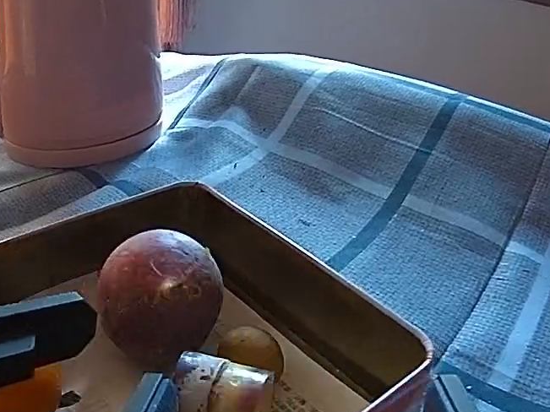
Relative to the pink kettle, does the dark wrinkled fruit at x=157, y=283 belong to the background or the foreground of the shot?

the foreground

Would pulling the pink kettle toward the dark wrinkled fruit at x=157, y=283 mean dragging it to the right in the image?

yes

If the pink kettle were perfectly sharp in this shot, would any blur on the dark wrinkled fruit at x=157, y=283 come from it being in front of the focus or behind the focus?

in front of the focus

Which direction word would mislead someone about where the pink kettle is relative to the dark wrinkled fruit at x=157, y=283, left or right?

right

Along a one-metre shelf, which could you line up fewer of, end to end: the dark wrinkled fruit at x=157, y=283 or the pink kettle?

the pink kettle

